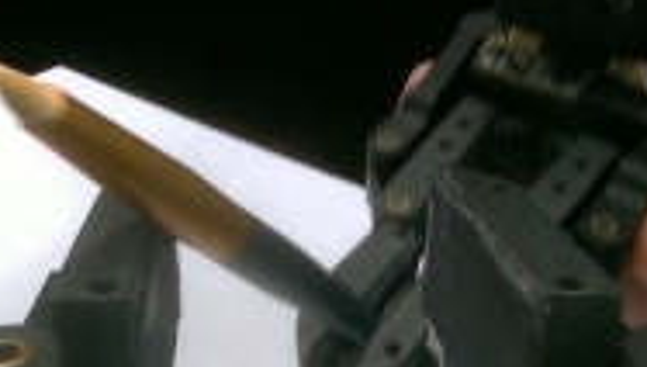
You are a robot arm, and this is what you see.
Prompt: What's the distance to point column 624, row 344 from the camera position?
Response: 7.5 centimetres

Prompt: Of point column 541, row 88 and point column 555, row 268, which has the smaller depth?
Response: Point column 555, row 268

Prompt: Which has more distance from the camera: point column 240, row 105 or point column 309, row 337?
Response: Point column 240, row 105

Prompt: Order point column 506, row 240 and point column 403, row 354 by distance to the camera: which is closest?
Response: Point column 506, row 240

